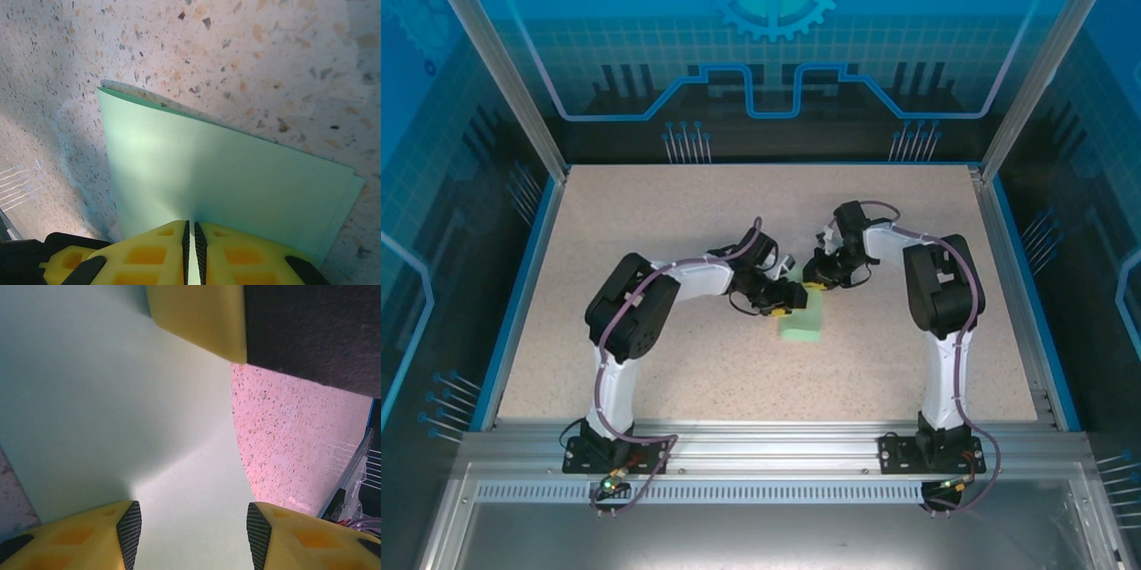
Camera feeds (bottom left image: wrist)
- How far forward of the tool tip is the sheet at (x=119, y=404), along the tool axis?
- 0.006 m in the pointing direction.
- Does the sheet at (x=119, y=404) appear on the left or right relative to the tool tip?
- The sheet at (x=119, y=404)? left.
